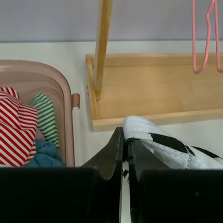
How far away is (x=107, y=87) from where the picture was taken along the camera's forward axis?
62.9 cm

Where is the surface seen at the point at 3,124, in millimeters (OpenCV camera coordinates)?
(-199, 24, 392)

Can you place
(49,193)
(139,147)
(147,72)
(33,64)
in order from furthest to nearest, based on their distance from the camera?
(147,72), (33,64), (139,147), (49,193)

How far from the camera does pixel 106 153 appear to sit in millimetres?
98

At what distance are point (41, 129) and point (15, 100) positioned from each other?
0.283 ft

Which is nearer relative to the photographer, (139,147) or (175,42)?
(139,147)

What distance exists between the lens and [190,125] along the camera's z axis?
0.606 metres

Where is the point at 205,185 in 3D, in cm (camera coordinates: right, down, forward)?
(1.5, 1.2, 3.1)

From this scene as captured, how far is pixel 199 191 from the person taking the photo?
31 millimetres

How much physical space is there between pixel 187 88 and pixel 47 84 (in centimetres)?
44.2

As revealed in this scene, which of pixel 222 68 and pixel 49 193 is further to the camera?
pixel 222 68

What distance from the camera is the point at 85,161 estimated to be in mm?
526

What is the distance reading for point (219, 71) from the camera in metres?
0.698

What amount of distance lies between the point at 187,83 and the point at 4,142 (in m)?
0.564

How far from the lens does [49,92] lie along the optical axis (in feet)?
1.773

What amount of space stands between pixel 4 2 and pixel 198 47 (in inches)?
26.28

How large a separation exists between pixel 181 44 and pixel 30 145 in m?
0.649

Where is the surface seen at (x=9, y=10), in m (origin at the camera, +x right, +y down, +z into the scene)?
(-0.277, -0.277, 0.569)

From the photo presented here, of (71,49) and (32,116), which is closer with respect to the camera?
(32,116)

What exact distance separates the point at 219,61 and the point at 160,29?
25.4 centimetres

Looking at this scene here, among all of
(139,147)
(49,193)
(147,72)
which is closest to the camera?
(49,193)

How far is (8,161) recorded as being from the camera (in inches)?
15.10

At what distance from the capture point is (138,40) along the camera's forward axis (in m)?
0.745
